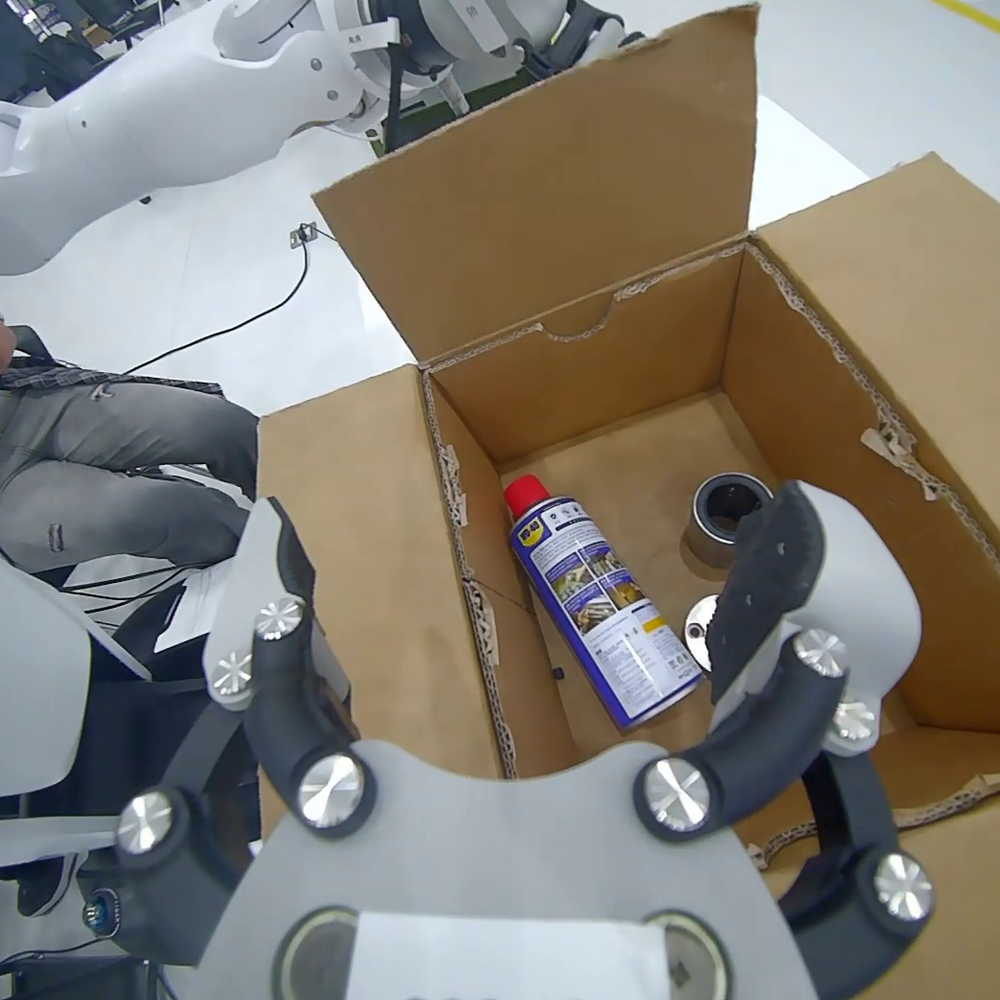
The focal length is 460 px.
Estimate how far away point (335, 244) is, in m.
1.678
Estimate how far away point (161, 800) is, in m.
0.064
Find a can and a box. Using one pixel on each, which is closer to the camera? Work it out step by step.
Can: pixel (591, 614), depth ~ 30.3 cm
Box: pixel (933, 371), depth ~ 21.0 cm
Compare the depths: 21.0 < 30.3
Closer to the camera: box
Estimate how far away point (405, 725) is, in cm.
21.5
